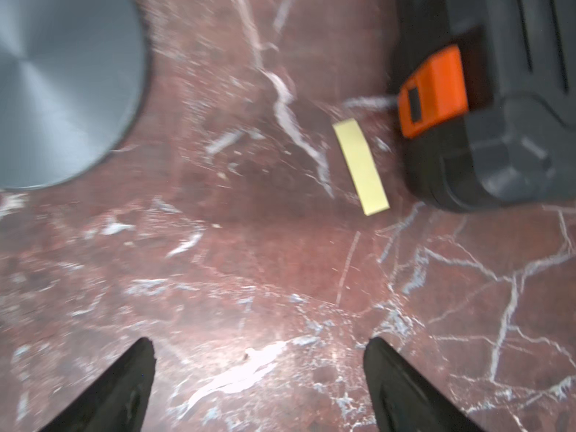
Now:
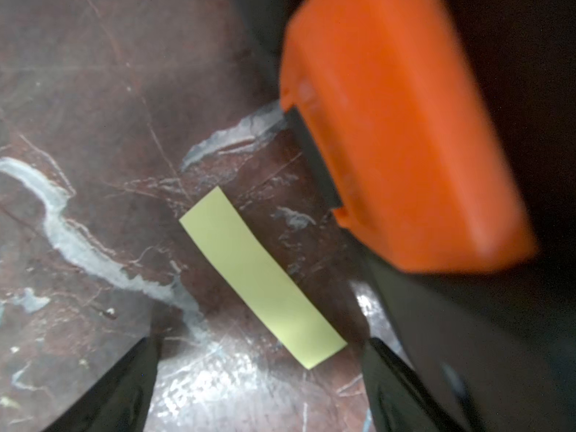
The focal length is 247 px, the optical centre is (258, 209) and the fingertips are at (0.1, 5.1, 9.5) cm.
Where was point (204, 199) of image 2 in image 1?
[347, 121]
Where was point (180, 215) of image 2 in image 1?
[333, 123]
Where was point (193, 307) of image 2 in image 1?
[325, 166]
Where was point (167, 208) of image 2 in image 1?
[330, 119]
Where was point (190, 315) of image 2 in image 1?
[322, 169]
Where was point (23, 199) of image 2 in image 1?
[273, 92]
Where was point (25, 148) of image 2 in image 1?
[282, 73]
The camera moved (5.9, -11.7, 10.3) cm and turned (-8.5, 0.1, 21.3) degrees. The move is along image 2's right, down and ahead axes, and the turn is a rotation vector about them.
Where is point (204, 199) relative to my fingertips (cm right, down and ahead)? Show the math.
Match in image 1: (347, 121)
Lens distortion: small, but non-square pixels can throw off triangulation
Estimated depth ≈ 9.2 cm
Right of the camera = (x - centre x) × depth / focal length = (204 - 258) × 9.2 / 247 = -2.0 cm
Down from the camera = (y - centre y) × depth / focal length = (199 - 209) × 9.2 / 247 = -0.4 cm
Offset = (right, down, depth) - fingertips = (-2.0, -0.4, 9.2) - (0.1, 5.1, 9.5) = (-2.1, -5.5, -0.3) cm
Between the fingers? no
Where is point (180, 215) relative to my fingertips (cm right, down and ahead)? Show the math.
Match in image 1: (333, 123)
Lens distortion: small, but non-square pixels can throw off triangulation
Estimated depth ≈ 9.2 cm
Right of the camera = (x - centre x) × depth / focal length = (180 - 258) × 9.2 / 247 = -2.9 cm
Down from the camera = (y - centre y) × depth / focal length = (215 - 209) × 9.2 / 247 = 0.2 cm
Offset = (right, down, depth) - fingertips = (-2.9, 0.2, 9.2) - (0.1, 5.1, 9.5) = (-3.0, -4.9, -0.3) cm
Between the fingers? no
